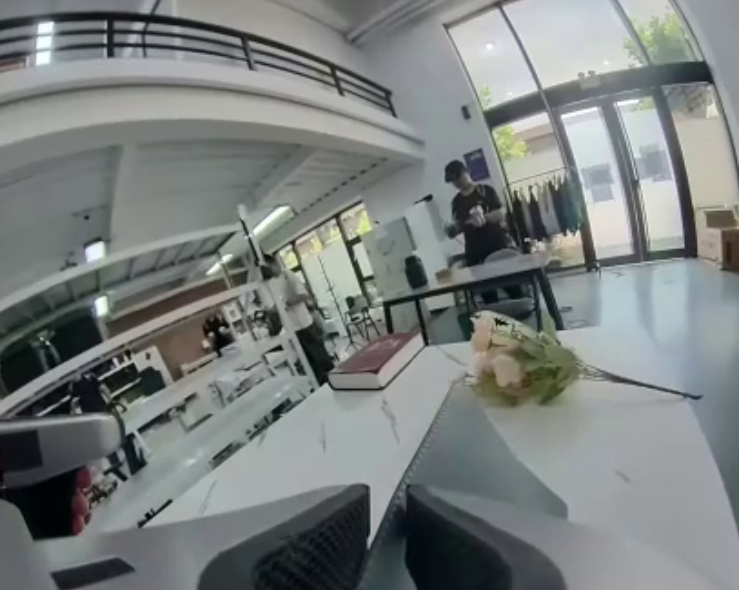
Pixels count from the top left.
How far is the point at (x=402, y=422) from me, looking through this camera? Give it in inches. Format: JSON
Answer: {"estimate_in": 15.7}
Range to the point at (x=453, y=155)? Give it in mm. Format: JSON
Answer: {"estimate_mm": 4072}
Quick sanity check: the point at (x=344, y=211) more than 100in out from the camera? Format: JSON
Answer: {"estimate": true}
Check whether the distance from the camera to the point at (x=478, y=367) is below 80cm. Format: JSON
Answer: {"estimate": true}
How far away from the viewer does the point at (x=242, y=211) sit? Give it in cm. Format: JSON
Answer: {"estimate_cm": 195.2}
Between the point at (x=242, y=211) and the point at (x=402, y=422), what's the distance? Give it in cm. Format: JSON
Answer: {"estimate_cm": 201.2}
